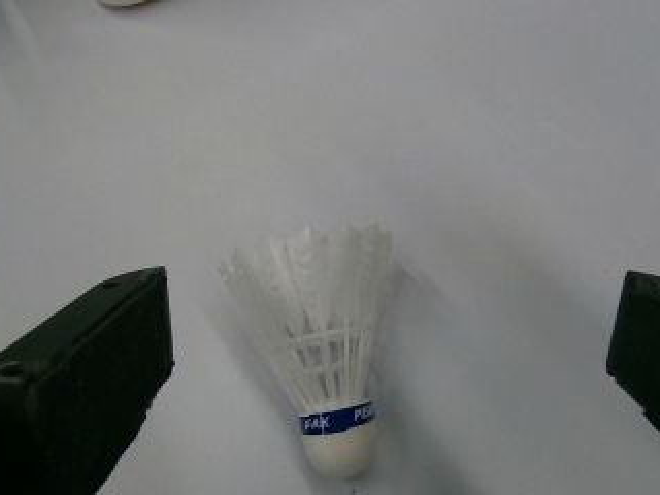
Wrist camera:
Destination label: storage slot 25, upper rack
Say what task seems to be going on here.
A gripper seems to be getting ready to pick up a shuttlecock.
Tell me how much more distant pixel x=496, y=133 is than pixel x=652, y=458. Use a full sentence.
Compared with pixel x=652, y=458, pixel x=496, y=133 is farther from the lens by 3.0 in.
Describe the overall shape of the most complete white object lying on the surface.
It is shaped like a cone that flares out from a rounded tip.
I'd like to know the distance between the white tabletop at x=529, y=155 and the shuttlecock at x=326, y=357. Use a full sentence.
The actual distance between the white tabletop at x=529, y=155 and the shuttlecock at x=326, y=357 is close to 5.7 in.
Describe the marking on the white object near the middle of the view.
It has a blue band with white lettering on it.
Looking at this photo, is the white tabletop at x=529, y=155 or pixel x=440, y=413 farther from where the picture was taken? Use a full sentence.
As for the white tabletop at x=529, y=155 and pixel x=440, y=413, the farther away is the white tabletop at x=529, y=155.
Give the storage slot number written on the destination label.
The storage slot number is 25.
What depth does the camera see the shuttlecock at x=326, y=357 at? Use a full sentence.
Looking through the camera, the shuttlecock at x=326, y=357 is about 5.7 in away.
